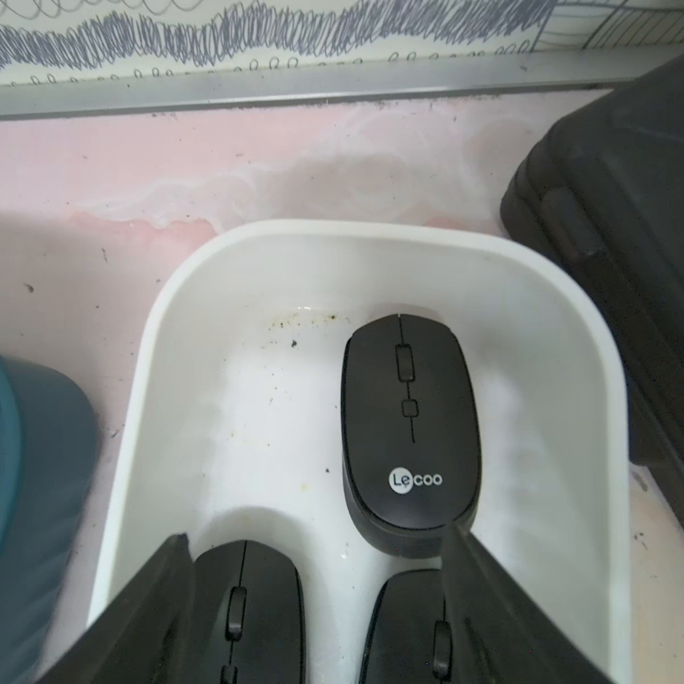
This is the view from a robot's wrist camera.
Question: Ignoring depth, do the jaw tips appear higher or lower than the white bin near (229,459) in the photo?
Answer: Lower.

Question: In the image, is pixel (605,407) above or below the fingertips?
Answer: Above.

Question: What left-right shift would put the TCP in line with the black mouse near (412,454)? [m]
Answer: Right by 0.039 m.

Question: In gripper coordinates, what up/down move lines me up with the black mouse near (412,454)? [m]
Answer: Down by 0.022 m.

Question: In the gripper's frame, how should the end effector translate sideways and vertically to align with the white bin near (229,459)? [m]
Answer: Left by 0.042 m, down by 0.048 m.

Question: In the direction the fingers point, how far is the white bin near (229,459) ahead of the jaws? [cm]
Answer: 8.1 cm.

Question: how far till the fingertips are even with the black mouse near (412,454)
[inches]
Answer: 2.2 in.

